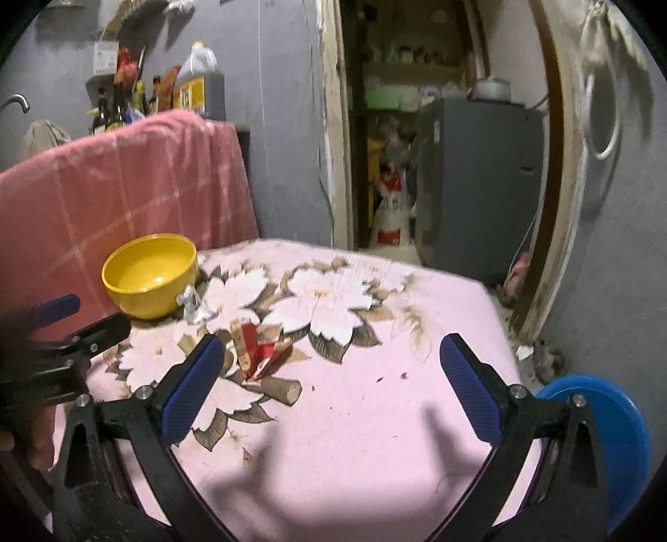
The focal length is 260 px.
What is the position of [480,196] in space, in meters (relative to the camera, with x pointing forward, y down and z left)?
(0.877, -0.275, -0.611)

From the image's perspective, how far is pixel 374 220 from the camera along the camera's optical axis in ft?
5.166

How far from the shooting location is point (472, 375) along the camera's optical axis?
78 millimetres

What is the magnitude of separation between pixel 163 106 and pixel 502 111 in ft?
3.757

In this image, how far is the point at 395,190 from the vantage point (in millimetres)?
1457

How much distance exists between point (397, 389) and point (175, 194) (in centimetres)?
42.5

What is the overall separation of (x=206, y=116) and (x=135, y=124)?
7.93 inches

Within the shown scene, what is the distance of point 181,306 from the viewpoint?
0.927 ft

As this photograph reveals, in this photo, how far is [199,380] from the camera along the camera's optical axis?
8.2 cm

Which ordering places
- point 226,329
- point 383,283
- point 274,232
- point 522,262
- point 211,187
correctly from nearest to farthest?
point 226,329 < point 383,283 < point 211,187 < point 274,232 < point 522,262

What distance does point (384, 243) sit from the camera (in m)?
1.595

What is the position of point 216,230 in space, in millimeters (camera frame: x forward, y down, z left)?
(496, -72, 235)

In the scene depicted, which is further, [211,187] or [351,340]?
[211,187]

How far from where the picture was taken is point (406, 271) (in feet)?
0.977

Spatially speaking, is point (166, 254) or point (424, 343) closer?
point (424, 343)

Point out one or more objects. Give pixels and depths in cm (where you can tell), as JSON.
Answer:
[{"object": "foil", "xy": [191, 306], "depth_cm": 26.4}, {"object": "grey cabinet", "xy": [479, 183], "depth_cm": 85.3}, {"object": "red wrapper", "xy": [258, 348], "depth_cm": 20.7}, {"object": "blue round bin", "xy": [605, 437]}, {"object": "small brown roll", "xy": [283, 387], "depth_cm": 17.5}]

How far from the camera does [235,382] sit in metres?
0.194

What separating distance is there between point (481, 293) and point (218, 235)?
0.491 m
